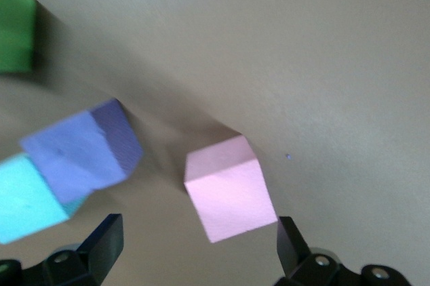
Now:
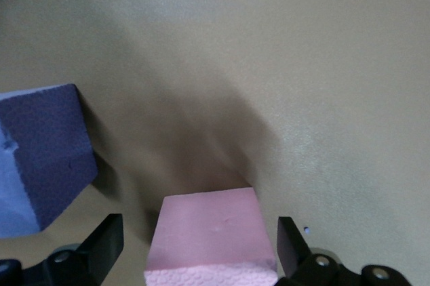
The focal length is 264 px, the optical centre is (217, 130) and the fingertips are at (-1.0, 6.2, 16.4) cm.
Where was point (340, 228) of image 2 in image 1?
[312, 150]
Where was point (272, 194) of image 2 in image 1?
[257, 136]
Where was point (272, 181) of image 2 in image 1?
[254, 128]
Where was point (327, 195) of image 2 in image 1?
[295, 128]
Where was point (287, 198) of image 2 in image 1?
[268, 137]
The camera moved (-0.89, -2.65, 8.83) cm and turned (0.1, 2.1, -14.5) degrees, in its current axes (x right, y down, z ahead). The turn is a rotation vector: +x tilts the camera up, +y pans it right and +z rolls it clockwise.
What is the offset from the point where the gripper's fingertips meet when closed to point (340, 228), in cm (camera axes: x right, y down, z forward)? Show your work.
Same point in image 1: (312, 150)
Lens distortion: small
Without the rotation = (312, 150) rotated by (-0.1, -2.1, 14.5) degrees = (293, 172)
Shift in y = 172 - 228 = -56 px
Pixels from centre = 172 - 130 = 42 px
Depth = (focal length * move down - pixels from centre * move ahead) / shift = (264 * (-2.65) - 42 * 8.83) / (-56) = (-699.6 - 370.86) / (-56) = -1070.46 / (-56) = 19.1 cm
Right of the camera = (x - centre x) * depth / focal length = (340 - 217) * 19.1 / 264 = 8.9 cm
Down from the camera = (y - centre y) * depth / focal length = (228 - 130) * 19.1 / 264 = 7.1 cm
Offset = (right, down, depth) - fingertips = (8.9, 7.1, 19.1) - (-1.0, 6.2, 16.4) = (9.9, 0.9, 2.7) cm
Would closing now pinch that exact spot? no
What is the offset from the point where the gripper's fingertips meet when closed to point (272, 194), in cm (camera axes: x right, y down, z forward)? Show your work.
Same point in image 1: (257, 136)
Lens distortion: small
Without the rotation = (257, 136) rotated by (-0.1, -2.1, 14.5) degrees = (244, 145)
Shift in y = 145 - 194 = -49 px
Pixels from centre = 145 - 130 = 15 px
Depth = (focal length * move down - pixels from centre * move ahead) / shift = (264 * (-2.65) - 15 * 8.83) / (-49) = (-699.6 - 132.45) / (-49) = -832.05 / (-49) = 17.0 cm
Right of the camera = (x - centre x) * depth / focal length = (272 - 217) * 17.0 / 264 = 3.5 cm
Down from the camera = (y - centre y) * depth / focal length = (194 - 130) * 17.0 / 264 = 4.1 cm
Offset = (right, down, depth) - fingertips = (3.5, 4.1, 17.0) - (-1.0, 6.2, 16.4) = (4.5, -2.1, 0.6) cm
Would closing now pinch that exact spot? no
